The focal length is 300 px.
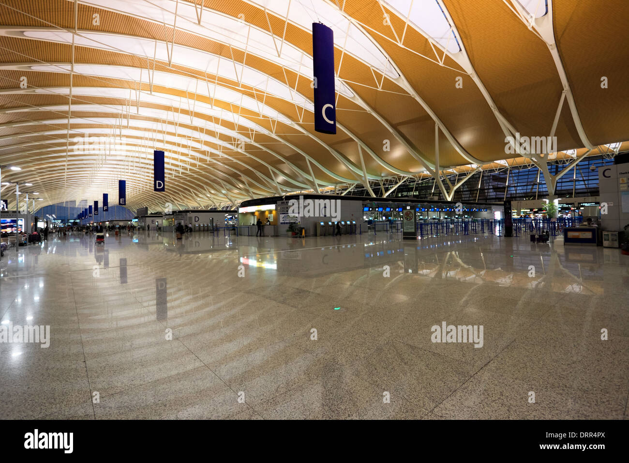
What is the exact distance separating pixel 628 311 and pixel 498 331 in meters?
2.53

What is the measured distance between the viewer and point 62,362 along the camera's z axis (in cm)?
343

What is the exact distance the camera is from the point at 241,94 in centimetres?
2722

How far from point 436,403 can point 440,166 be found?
37413 mm

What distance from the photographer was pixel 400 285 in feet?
22.6

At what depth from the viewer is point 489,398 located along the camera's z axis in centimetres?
251

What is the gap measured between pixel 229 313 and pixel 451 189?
42.1 m

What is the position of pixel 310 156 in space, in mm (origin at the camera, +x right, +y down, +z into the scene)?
(-547, -10001, 40094)

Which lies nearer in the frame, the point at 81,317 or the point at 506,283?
the point at 81,317

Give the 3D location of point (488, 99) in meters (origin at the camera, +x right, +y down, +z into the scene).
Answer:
(12.52, -9.47, 21.66)

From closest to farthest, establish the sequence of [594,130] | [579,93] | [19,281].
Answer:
1. [19,281]
2. [579,93]
3. [594,130]

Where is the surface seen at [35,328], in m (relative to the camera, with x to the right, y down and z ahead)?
(-4.22, 1.47, 4.57)

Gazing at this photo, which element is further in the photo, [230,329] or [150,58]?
[150,58]

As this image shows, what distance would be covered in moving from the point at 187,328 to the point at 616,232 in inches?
681

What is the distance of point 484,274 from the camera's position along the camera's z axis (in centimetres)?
806

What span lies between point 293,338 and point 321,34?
10.9 meters

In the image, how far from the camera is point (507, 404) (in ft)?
7.97

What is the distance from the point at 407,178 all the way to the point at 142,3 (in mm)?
48043

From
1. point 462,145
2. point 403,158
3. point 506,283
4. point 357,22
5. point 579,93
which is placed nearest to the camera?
point 506,283

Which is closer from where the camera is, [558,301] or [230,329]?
[230,329]

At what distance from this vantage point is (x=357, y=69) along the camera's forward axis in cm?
2219

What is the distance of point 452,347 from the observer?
3572 mm

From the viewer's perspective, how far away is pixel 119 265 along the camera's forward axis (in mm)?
11742
